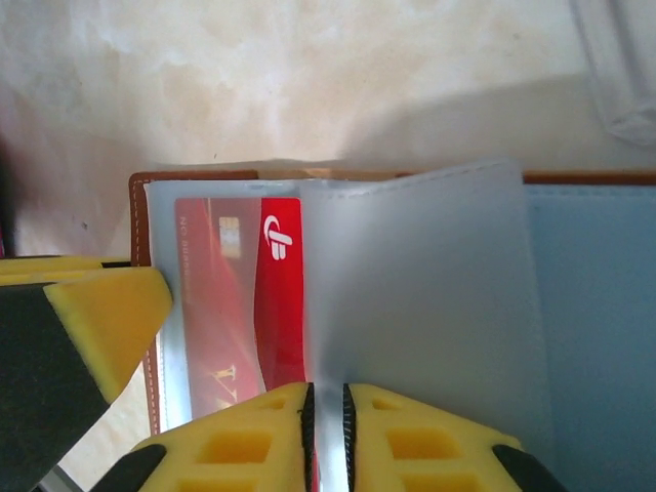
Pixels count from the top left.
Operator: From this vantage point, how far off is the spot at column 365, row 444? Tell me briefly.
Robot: The spot at column 365, row 444 sits 6.4 cm from the camera.
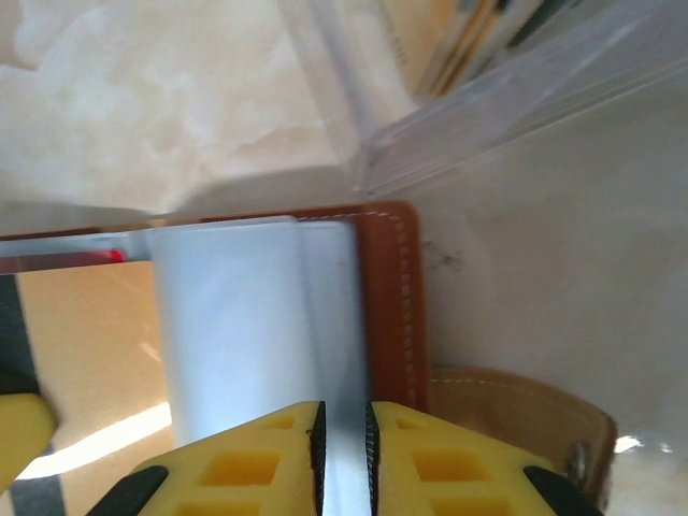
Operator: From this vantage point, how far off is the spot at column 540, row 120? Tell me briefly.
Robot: The spot at column 540, row 120 sits 9.0 cm from the camera.
